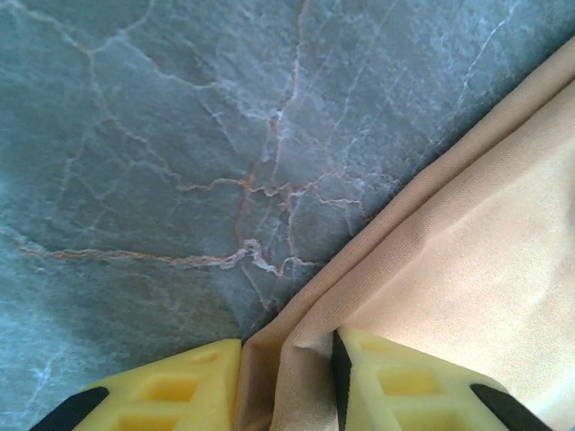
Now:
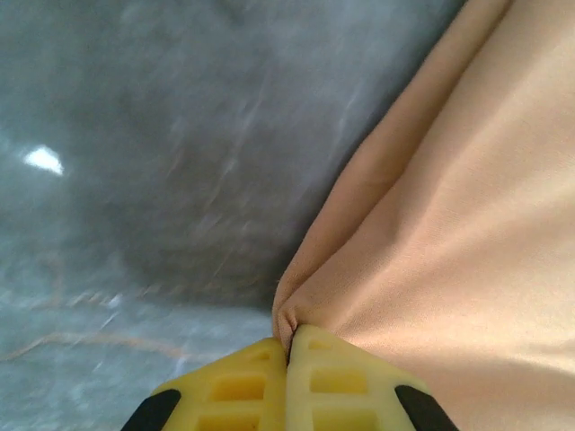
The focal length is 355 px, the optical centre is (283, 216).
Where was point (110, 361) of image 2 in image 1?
out of view
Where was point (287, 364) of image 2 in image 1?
on the gripper
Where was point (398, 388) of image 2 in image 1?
on the gripper
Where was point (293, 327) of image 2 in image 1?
moved
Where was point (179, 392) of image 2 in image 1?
on the gripper
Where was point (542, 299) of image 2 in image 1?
out of view
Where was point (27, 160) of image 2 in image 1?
out of view
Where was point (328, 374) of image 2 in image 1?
moved
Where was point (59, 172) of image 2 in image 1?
out of view
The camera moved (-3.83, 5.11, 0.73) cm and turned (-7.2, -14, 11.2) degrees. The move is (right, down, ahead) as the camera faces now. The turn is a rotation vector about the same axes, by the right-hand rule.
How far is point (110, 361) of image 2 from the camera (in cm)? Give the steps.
Same point in image 1: out of view, so can't triangulate
Depth by eye: about 10.1 cm
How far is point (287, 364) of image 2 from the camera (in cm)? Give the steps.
Same point in image 1: it moves with the camera, so can't triangulate
Depth by eye: about 7.4 cm
